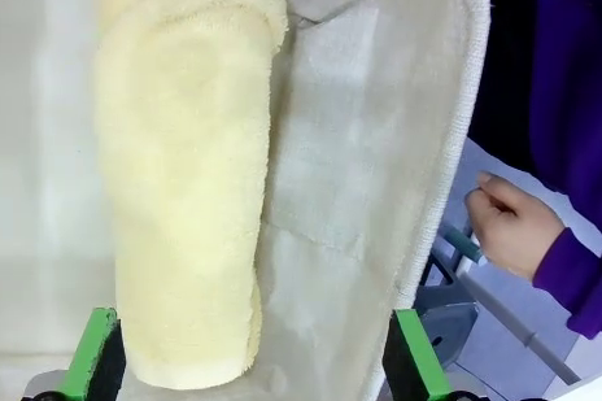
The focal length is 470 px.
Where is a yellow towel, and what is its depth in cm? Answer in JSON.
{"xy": [191, 29], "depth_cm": 16.4}
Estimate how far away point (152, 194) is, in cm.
19.5
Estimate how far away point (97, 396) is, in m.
0.108
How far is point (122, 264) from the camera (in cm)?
22.2
